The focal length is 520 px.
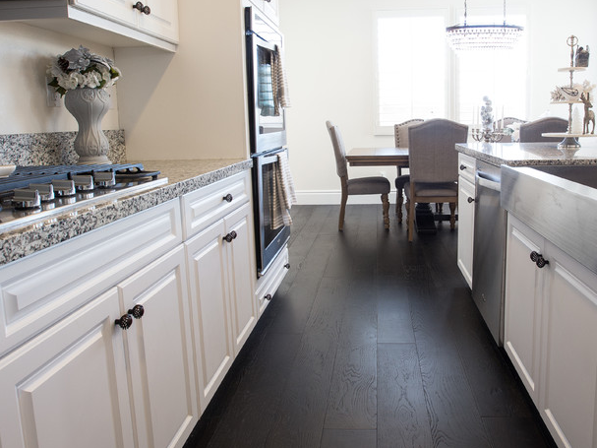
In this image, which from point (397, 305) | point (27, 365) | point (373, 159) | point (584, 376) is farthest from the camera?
point (373, 159)

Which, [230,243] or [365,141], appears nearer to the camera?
[230,243]

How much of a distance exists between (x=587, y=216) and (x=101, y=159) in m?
1.65

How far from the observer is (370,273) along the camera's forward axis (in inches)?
138

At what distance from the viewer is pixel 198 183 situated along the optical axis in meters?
1.69

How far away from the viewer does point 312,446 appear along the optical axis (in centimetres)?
170

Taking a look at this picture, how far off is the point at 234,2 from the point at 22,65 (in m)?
0.89

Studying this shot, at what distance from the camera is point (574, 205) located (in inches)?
46.7

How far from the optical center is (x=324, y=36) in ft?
20.1

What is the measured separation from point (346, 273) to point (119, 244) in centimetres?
245

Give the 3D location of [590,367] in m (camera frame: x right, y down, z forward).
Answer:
(0.69, 0.34, 1.17)

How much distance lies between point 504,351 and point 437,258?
165cm

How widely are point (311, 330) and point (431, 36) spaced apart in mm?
4595

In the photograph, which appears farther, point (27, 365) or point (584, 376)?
point (584, 376)

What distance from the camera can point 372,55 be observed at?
19.9 ft

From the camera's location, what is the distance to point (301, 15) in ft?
20.1

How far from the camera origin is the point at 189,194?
1636 mm

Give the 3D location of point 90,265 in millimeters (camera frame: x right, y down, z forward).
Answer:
(-411, 81, 1092)

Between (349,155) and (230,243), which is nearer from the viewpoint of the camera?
(230,243)

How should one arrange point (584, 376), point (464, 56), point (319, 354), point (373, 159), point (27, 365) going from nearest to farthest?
point (27, 365) → point (584, 376) → point (319, 354) → point (373, 159) → point (464, 56)

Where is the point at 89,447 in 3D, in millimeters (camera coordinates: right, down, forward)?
(-405, 438, 1088)

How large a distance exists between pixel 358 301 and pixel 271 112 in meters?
1.17

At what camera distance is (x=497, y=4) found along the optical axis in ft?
19.1
